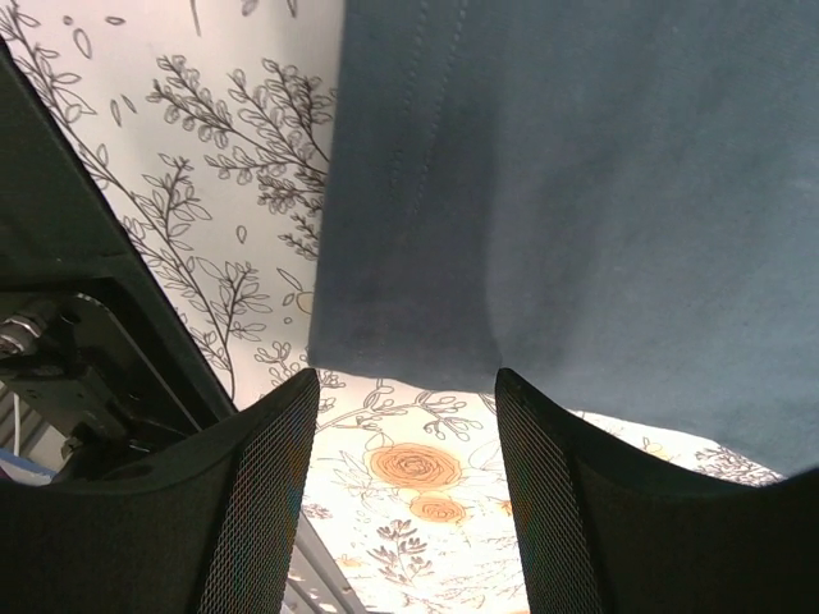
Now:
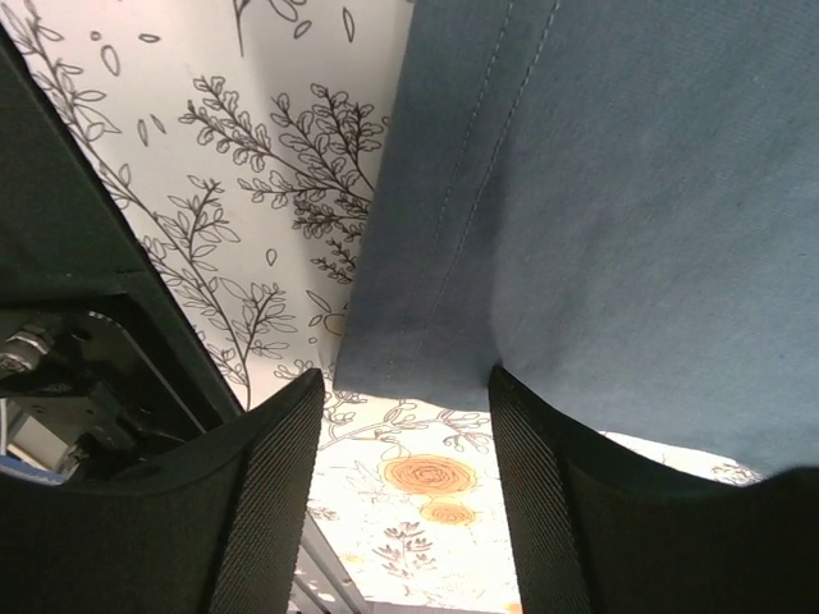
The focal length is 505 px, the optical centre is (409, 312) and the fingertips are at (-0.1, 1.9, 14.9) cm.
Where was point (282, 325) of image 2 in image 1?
[257, 305]
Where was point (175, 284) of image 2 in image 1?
[156, 265]
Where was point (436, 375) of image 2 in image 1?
[407, 352]
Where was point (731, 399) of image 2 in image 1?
[702, 373]
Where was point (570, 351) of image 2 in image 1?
[535, 322]
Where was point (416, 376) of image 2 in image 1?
[387, 353]
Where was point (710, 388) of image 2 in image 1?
[680, 361]
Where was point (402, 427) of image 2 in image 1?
[382, 413]
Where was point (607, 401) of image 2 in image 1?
[579, 377]
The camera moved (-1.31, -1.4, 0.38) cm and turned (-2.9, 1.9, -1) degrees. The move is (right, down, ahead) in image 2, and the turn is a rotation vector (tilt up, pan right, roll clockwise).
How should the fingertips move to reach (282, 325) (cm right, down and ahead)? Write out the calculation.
Same point in image 1: (257, 305)
Lens distortion: small
Corrected for the turn = (257, 305) rotated by (2.9, -1.9, 1) degrees = (239, 276)
Parallax in y = 276 − 325 = -49 px
Pixels from centre = 276 − 312 = -36 px
Depth = (focal length × move down − pixels from centre × move ahead) / parallax = (505 × (-1.4) − (-36) × 0.38) / (-49) = (-707 − (-13.68)) / (-49) = -693.32 / (-49) = 14.1 cm
Right of the camera = (x − centre x) × depth / focal length = (282 − 409) × 14.1 / 505 = -3.5 cm
Down from the camera = (y − centre y) × depth / focal length = (325 − 312) × 14.1 / 505 = 0.4 cm
From the fingertips = (right, down, depth) − fingertips = (-3.5, 0.4, 14.1) − (-0.1, 1.9, 14.9) = (-3.4, -1.5, -0.8) cm
Would closing now pinch that exact spot? maybe
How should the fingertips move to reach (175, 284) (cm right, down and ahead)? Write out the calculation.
Same point in image 1: (156, 265)
Lens distortion: small
Corrected for the turn = (156, 265) rotated by (2.9, -1.9, 1) degrees = (134, 233)
Parallax in y = 233 − 284 = -51 px
Pixels from centre = 233 − 312 = -79 px
Depth = (focal length × move down − pixels from centre × move ahead) / parallax = (505 × (-1.4) − (-79) × 0.38) / (-51) = (-707 − (-30.02)) / (-51) = -676.98 / (-51) = 13.3 cm
Right of the camera = (x − centre x) × depth / focal length = (175 − 409) × 13.3 / 505 = -6.2 cm
Down from the camera = (y − centre y) × depth / focal length = (284 − 312) × 13.3 / 505 = -0.7 cm
From the fingertips = (right, down, depth) − fingertips = (-6.2, -0.7, 13.3) − (-0.1, 1.9, 14.9) = (-6.1, -2.6, -1.6) cm
Would closing now pinch that exact spot? no
